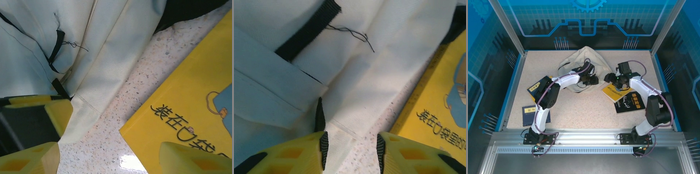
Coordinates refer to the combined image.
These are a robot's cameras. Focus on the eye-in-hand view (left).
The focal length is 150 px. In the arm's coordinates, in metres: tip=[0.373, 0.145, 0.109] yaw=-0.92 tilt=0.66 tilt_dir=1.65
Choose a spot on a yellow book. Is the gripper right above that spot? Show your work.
Yellow book: at (192, 114)
Spot straight below the gripper: (150, 117)
Offset right in the image ≈ 0.039 m
Offset up in the image ≈ 0.010 m
Image right, in the arm's axes = (cos(yaw), sin(yaw)) = (cos(-0.92), sin(-0.92)) = (0.606, -0.796)
Image up, in the arm's axes = (-sin(yaw), cos(yaw)) = (0.796, 0.606)
Move = offset right · image right + offset up · image up = 0.039 · (0.606, -0.796) + 0.010 · (0.796, 0.606) = (0.032, -0.025) m
New position = tip + move = (0.373, 0.145) + (0.032, -0.025) = (0.405, 0.120) m
Distance to move = √(0.032² + (-0.025)²) = 0.041 m
Lined up (within 0.02 m)? 0.041 ≥ 0.02, so no
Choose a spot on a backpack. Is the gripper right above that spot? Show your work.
Backpack: at (110, 63)
Spot straight below the gripper: (150, 117)
Offset right in the image ≈ -0.048 m
Offset up in the image ≈ 0.057 m
Image right, in the arm's axes = (cos(yaw), sin(yaw)) = (cos(-0.92), sin(-0.92)) = (0.606, -0.796)
Image up, in the arm's axes = (-sin(yaw), cos(yaw)) = (0.796, 0.606)
Move = offset right · image right + offset up · image up = -0.048 · (0.606, -0.796) + 0.057 · (0.796, 0.606) = (0.016, 0.073) m
New position = tip + move = (0.373, 0.145) + (0.016, 0.073) = (0.389, 0.218) m
Distance to move = √(0.016² + 0.073²) = 0.075 m
Lined up (within 0.02 m)? 0.075 ≥ 0.02, so no
